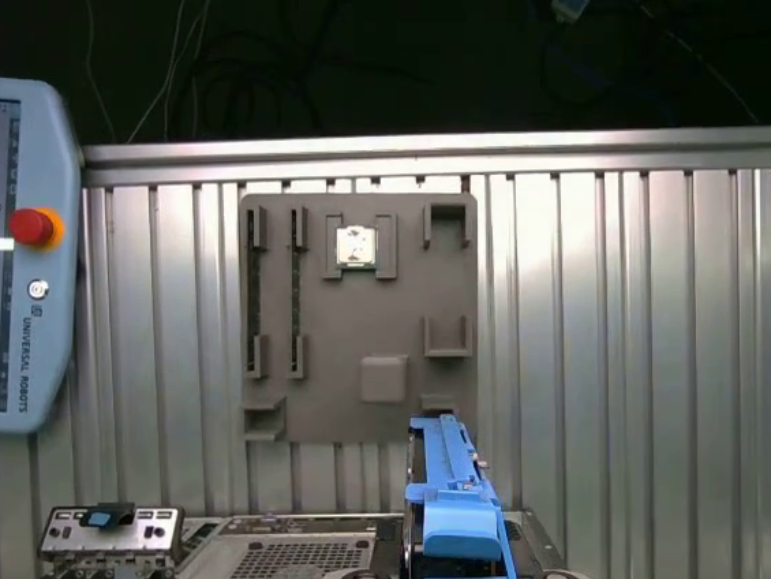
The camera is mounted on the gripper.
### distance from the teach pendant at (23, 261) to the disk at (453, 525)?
47.7 cm

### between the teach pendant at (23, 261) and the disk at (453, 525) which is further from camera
the teach pendant

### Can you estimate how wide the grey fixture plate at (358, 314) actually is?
20.1 cm

